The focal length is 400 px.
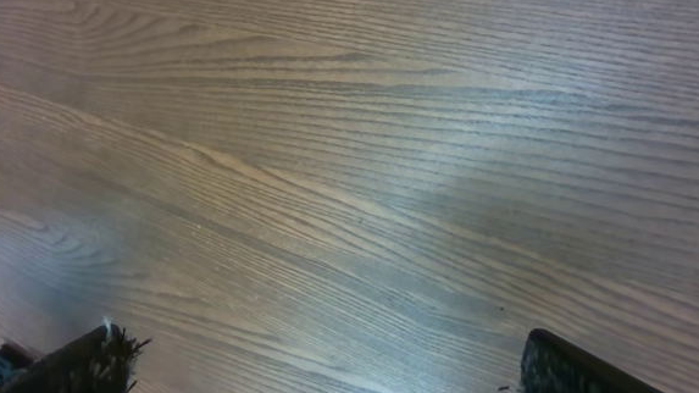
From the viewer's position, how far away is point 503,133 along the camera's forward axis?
0.313 metres

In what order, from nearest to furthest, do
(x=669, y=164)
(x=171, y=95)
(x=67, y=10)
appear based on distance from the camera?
(x=669, y=164), (x=171, y=95), (x=67, y=10)

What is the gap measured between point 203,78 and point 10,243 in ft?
1.314

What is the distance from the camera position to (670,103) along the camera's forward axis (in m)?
0.277

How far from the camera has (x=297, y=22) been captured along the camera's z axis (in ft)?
1.191

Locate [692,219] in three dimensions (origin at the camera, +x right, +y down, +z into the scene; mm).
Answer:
(233, 15, 278)

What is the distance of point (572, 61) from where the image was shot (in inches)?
11.57

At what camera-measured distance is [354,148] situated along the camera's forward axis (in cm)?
35.4

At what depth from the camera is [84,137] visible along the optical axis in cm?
46.6

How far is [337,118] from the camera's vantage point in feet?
1.172

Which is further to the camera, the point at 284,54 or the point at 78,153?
the point at 78,153

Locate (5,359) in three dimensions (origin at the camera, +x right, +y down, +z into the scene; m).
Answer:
(-0.487, 0.231, 0.531)

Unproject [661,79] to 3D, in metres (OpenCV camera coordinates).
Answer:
(0.212, -0.079, 0.278)

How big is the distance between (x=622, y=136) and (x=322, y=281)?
0.872ft

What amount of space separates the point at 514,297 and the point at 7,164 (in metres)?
0.647

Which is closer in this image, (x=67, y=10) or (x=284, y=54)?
(x=284, y=54)

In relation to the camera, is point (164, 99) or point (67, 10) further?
point (67, 10)

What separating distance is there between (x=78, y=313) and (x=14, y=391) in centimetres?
54.4

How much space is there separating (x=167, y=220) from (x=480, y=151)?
333 millimetres

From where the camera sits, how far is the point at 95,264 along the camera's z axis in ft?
1.568

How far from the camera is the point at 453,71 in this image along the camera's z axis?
1.055 feet

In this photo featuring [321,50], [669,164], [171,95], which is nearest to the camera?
[669,164]

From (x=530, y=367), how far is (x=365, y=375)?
303 millimetres
